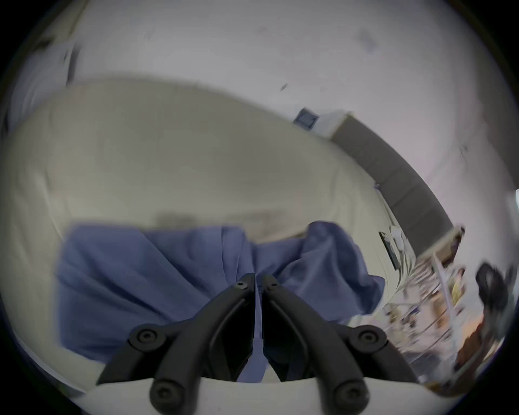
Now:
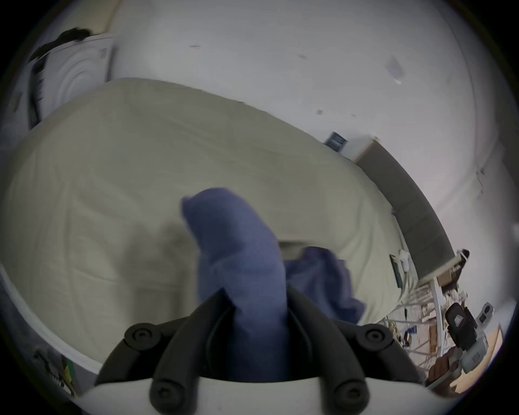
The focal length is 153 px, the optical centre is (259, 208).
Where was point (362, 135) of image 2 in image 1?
[335, 110]
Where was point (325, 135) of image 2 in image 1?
[295, 112]
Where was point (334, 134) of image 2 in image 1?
[304, 110]
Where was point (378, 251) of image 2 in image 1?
[365, 230]
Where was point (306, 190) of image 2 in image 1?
[251, 153]
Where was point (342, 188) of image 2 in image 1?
[310, 157]
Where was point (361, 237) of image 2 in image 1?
[338, 211]
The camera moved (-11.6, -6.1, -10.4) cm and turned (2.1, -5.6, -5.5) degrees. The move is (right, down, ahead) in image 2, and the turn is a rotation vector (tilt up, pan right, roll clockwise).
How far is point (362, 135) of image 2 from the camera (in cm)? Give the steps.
In image 1: (335, 110)
Lens distortion: too large to triangulate
Estimated depth ≈ 109.5 cm
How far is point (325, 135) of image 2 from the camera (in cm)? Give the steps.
In image 1: (295, 112)
Lens distortion: too large to triangulate
Estimated depth ≈ 110.9 cm
